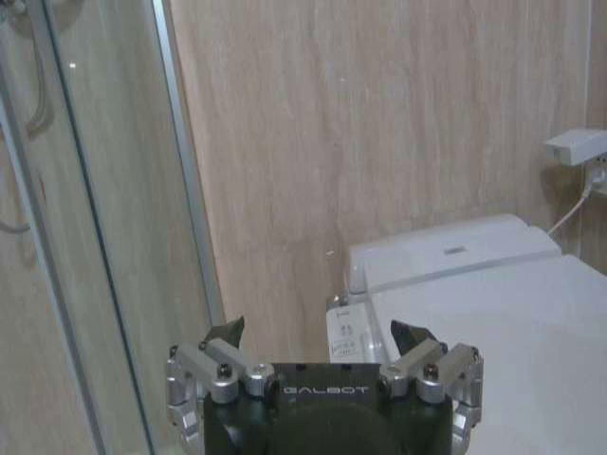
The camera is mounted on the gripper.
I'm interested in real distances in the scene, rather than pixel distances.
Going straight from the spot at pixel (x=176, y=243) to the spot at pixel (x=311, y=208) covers 38.4 cm.
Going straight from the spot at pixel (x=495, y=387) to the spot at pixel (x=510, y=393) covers 1.9 cm.
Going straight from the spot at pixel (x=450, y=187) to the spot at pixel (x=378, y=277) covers 39.1 cm.
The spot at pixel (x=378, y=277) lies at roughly 63.3 cm from the camera.
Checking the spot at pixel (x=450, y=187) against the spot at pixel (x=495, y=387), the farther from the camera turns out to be the spot at pixel (x=450, y=187).
